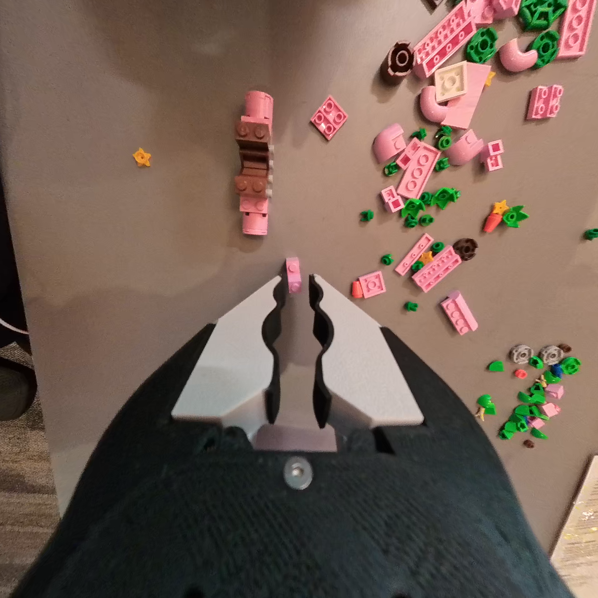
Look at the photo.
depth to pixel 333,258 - 17.8 cm.
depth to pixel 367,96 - 15.0 cm.
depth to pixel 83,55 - 13.7 cm.
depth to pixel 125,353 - 19.1 cm.
